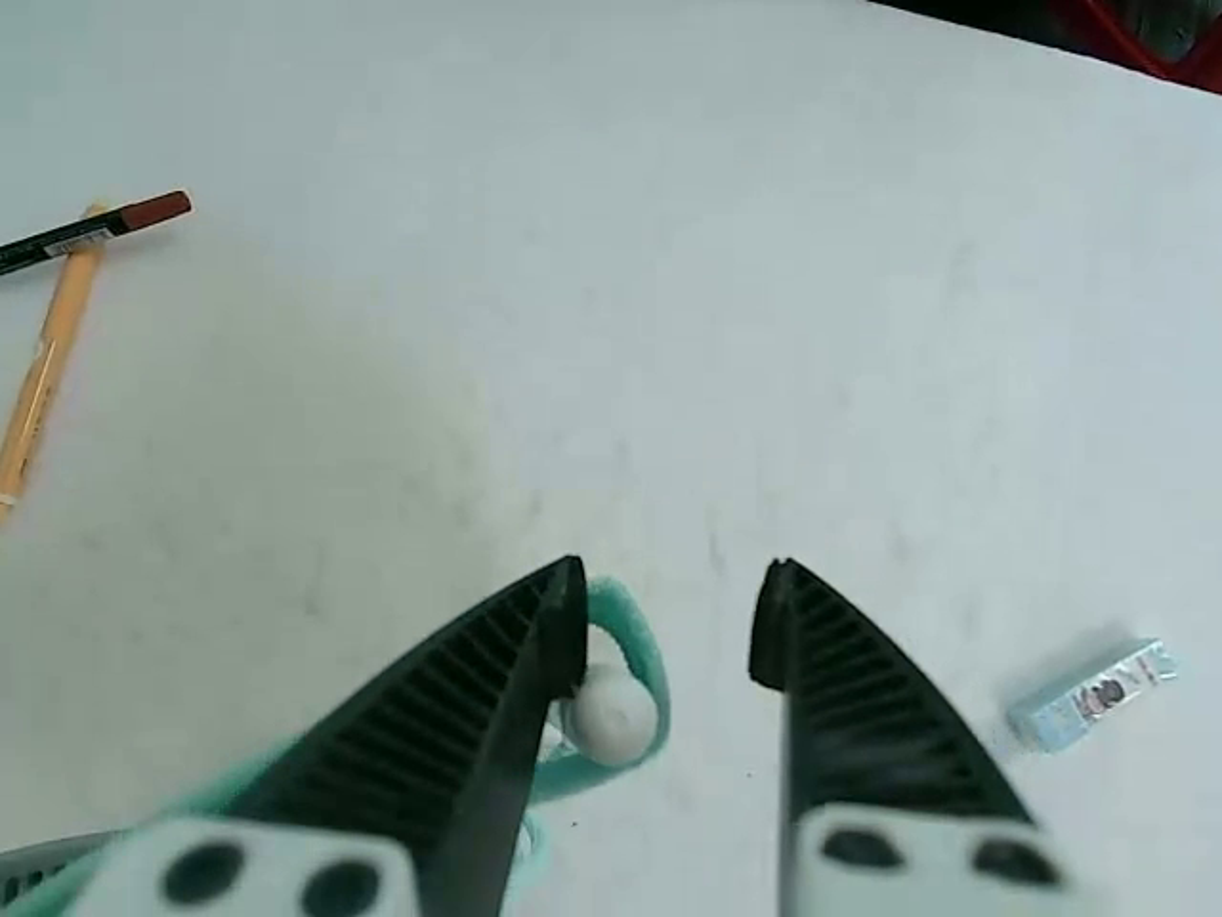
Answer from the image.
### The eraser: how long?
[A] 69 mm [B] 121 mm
A

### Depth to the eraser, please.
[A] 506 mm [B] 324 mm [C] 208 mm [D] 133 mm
B

